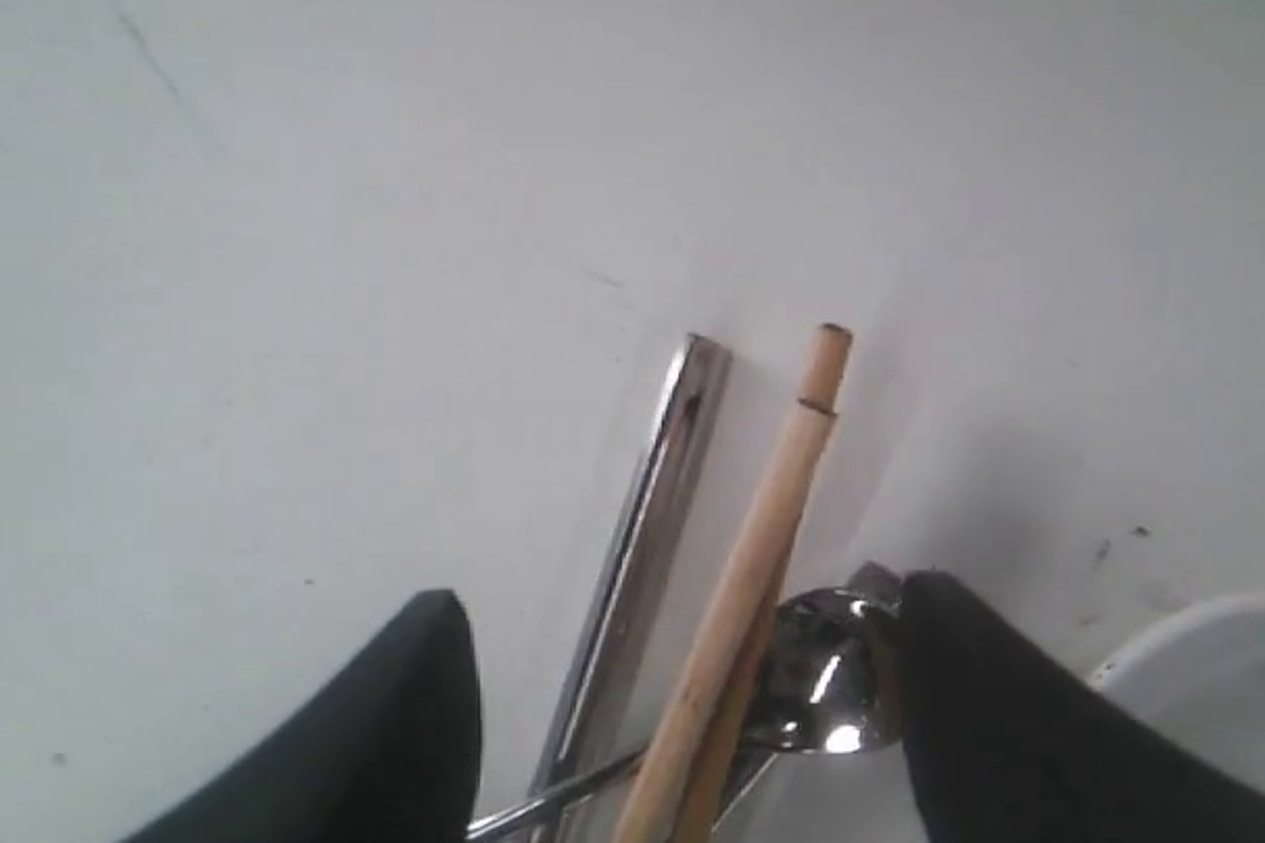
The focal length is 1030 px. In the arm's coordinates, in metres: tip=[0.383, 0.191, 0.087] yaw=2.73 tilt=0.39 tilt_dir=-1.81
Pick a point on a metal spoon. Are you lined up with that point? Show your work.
Metal spoon: at (829, 681)
Spot straight below the gripper: (683, 615)
Gap right in the image ≈ 0.027 m
Gap up in the image ≈ -0.009 m
Image right, in the arm's axes = (cos(yaw), sin(yaw)) = (cos(2.73), sin(2.73)) = (-0.916, 0.400)
Image up, in the arm's axes = (-sin(yaw), cos(yaw)) = (-0.400, -0.916)
Move = gap right · image right + gap up · image up = 0.027 · (-0.916, 0.400) + (-0.009) · (-0.400, -0.916) = (-0.021, 0.019) m
New position = tip + move = (0.383, 0.191) + (-0.021, 0.019) = (0.362, 0.210) m
Distance to move = √((-0.021)² + 0.019²) = 0.028 m
Lined up (within 0.02 m)? 0.028 ≥ 0.02, so no
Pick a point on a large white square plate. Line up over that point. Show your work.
Large white square plate: at (1222, 662)
Spot straight below the gripper: (683, 615)
Gap right in the image ≈ 0.098 m
Gap up in the image ≈ -0.004 m
Image right, in the arm's axes = (cos(yaw), sin(yaw)) = (cos(2.73), sin(2.73)) = (-0.916, 0.400)
Image up, in the arm's axes = (-sin(yaw), cos(yaw)) = (-0.400, -0.916)
Move = gap right · image right + gap up · image up = 0.098 · (-0.916, 0.400) + (-0.004) · (-0.400, -0.916) = (-0.088, 0.043) m
New position = tip + move = (0.383, 0.191) + (-0.088, 0.043) = (0.295, 0.234) m
Distance to move = √((-0.088)² + 0.043²) = 0.098 m
Lined up before the move (within 0.02 m)? 0.098 ≥ 0.02, so no
